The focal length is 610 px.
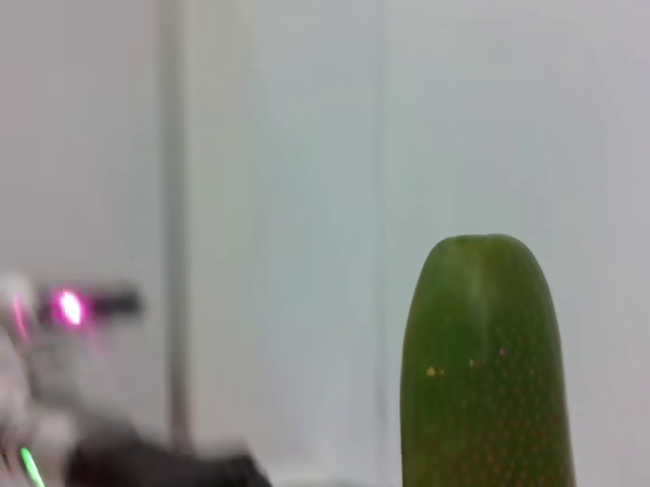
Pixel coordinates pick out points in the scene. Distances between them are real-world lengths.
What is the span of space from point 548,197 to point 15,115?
39.79 inches

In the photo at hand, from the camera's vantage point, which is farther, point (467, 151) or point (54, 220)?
point (54, 220)

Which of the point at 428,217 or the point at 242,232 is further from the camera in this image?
the point at 242,232

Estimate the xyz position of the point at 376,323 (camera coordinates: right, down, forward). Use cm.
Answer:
(5.4, 9.4, 74.6)

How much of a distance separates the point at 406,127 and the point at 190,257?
74.3cm

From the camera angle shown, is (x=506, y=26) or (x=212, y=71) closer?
(x=506, y=26)

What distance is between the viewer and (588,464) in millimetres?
510

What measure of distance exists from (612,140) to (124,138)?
3.275 feet

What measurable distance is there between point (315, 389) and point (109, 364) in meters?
0.588

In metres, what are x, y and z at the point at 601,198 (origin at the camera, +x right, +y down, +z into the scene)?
(0.212, -0.037, 0.487)

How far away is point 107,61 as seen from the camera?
3.949ft

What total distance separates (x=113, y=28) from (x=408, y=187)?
0.808 metres

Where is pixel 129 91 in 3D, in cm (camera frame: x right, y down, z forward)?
(-40.2, -30.7, 123.0)

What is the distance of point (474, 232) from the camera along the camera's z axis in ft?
1.972

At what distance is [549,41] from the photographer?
51.7 centimetres

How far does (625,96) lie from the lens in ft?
1.529

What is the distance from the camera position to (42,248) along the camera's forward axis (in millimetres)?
1198

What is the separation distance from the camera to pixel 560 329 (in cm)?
52.4

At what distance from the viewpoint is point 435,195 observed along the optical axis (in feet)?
2.117

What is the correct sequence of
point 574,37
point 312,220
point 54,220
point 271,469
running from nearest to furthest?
point 574,37, point 312,220, point 271,469, point 54,220

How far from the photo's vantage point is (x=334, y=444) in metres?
0.842

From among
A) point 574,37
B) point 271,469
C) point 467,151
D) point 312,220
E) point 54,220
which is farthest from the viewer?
point 54,220

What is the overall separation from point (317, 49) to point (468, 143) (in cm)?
31.2
